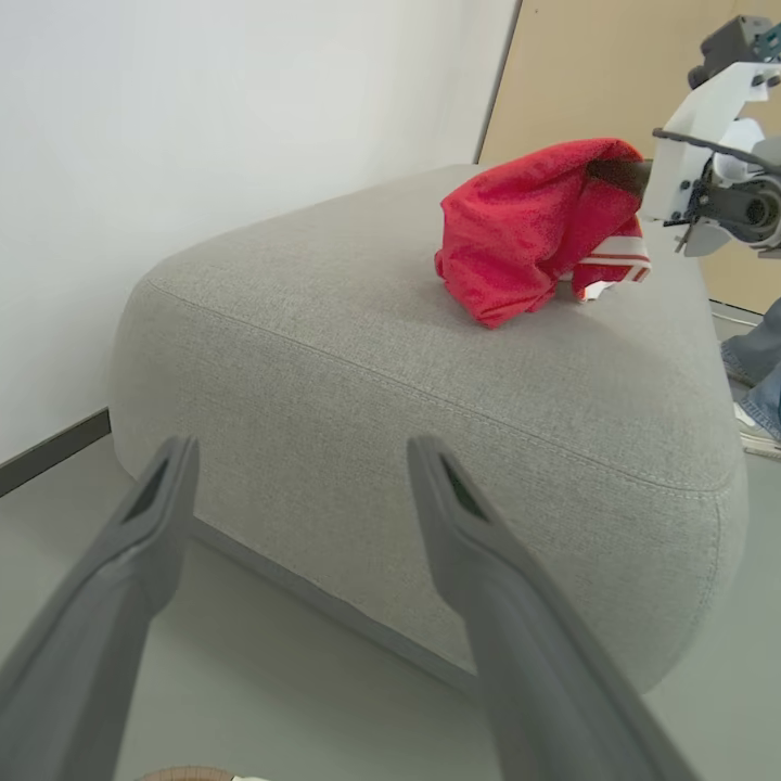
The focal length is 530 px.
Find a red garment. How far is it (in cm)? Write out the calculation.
Location: (522, 228)
Edges: (523, 156), (561, 279)
Apparent size = √((561 − 523)² + (279 − 156)²) = 129 px
Real size ≈ 10.6 cm
Depth = focal length × real size / apparent size = 530 × 10.6 / 129 = 43.6 cm
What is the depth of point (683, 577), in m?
0.348
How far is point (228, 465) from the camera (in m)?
0.478
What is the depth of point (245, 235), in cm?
56.1
